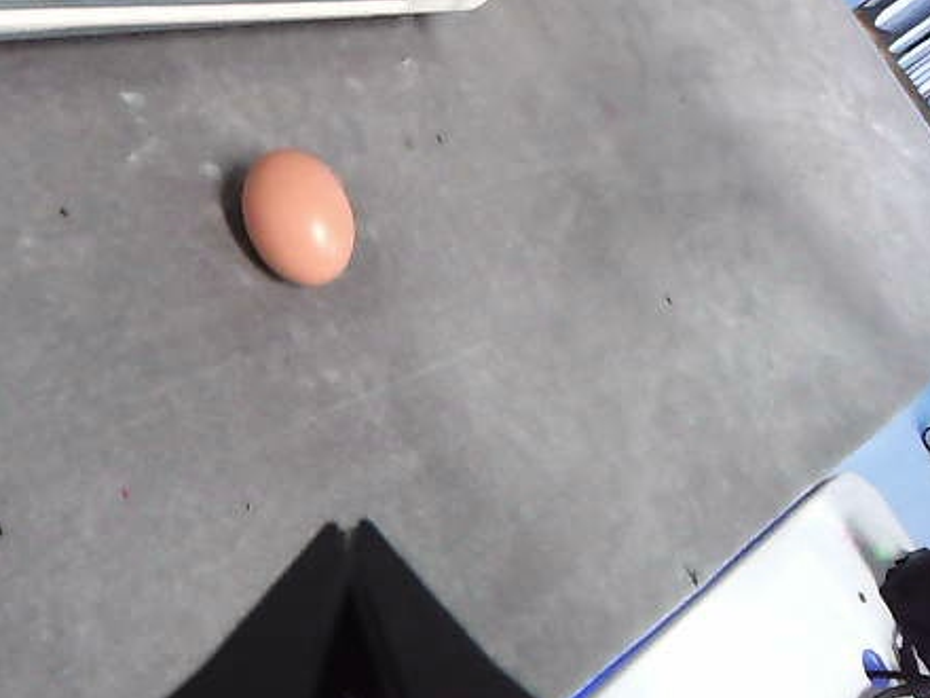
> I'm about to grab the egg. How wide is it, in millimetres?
44 millimetres
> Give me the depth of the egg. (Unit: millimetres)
385 millimetres
